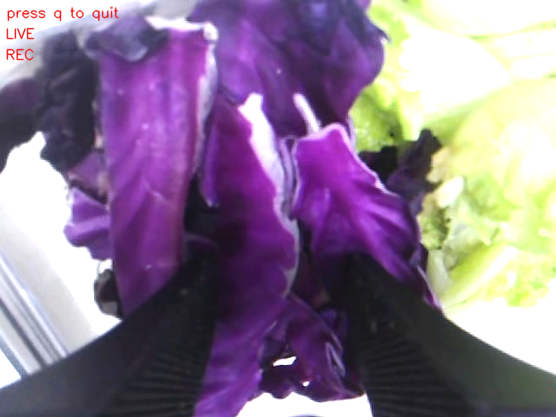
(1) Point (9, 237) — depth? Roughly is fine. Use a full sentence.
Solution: The image puts point (9, 237) at a depth of 13 cm.
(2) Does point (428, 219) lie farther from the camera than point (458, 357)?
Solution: yes
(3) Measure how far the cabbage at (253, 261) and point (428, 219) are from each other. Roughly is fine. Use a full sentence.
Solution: The vector from the cabbage at (253, 261) to point (428, 219) has a length of 6 cm.
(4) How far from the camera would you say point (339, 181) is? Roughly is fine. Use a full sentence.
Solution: Point (339, 181) is at a depth of 11 cm.
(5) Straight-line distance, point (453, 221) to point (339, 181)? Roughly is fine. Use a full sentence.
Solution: The direct distance between point (453, 221) and point (339, 181) works out to 4 cm.
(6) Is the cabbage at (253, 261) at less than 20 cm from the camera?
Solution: yes
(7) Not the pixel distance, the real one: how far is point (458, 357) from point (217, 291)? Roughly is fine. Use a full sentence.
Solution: The segment joining point (458, 357) and point (217, 291) has a length of 7 cm.
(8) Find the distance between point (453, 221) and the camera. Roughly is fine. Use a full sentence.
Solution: From the lens, point (453, 221) is about 13 cm away.
